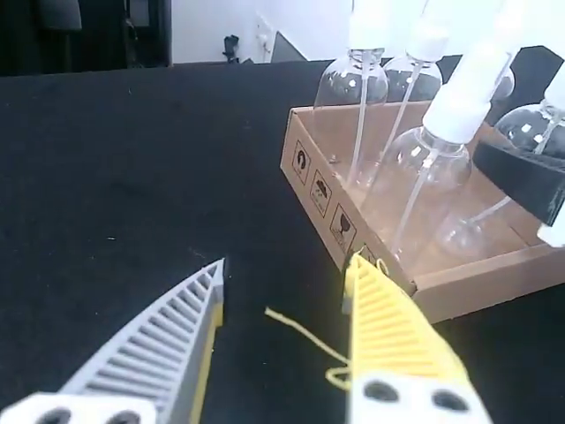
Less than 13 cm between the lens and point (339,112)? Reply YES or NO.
NO
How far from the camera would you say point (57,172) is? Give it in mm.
273 mm
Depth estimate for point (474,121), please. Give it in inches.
7.1 in
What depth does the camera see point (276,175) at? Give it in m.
0.306 m
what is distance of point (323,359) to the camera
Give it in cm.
20.9 cm
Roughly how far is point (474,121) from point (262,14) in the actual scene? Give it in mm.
1409 mm
